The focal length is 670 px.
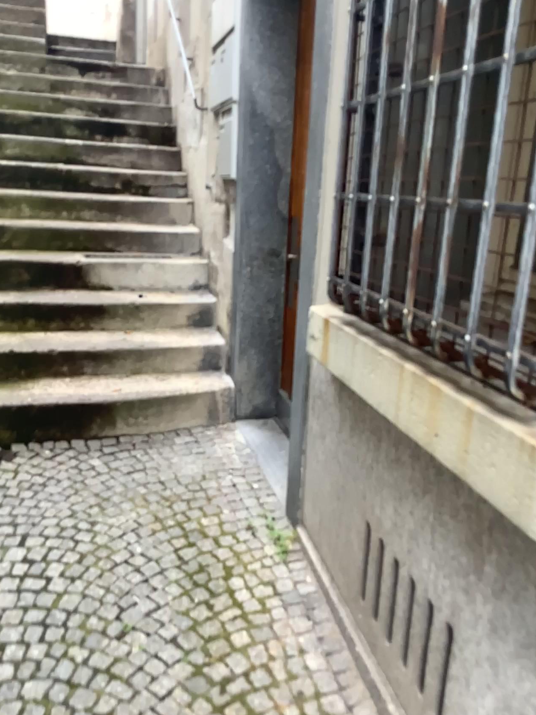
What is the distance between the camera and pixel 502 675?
1090 millimetres

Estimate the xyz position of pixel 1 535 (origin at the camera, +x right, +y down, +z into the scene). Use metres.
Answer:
(-0.88, 0.59, 2.20)

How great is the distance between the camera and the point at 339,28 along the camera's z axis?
1.74 metres

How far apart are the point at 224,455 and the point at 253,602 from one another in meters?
1.00

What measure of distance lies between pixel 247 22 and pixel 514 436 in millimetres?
2582

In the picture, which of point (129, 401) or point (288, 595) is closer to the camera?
point (288, 595)

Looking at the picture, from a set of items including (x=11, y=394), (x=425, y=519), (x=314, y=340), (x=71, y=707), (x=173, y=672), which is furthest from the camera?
(x=11, y=394)

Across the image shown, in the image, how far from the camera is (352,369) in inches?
62.5

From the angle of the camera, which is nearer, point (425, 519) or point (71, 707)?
point (425, 519)

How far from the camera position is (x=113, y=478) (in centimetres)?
263

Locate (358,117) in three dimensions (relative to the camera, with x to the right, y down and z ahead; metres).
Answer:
(0.21, -0.57, 1.59)

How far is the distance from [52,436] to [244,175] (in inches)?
58.3

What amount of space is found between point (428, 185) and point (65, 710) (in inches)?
55.3

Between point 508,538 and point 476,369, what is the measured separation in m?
0.28

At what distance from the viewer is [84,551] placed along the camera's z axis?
6.99 feet

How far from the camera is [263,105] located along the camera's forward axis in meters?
2.96

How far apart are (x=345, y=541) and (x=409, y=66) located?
117cm

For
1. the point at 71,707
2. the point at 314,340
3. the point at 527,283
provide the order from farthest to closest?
the point at 314,340 → the point at 71,707 → the point at 527,283

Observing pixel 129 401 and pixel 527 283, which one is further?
pixel 129 401

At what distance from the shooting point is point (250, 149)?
3069 mm

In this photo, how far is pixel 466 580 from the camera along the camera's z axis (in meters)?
1.21

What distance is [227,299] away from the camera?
11.2 feet

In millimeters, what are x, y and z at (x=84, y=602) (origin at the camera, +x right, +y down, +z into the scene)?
(-526, 702, 1901)
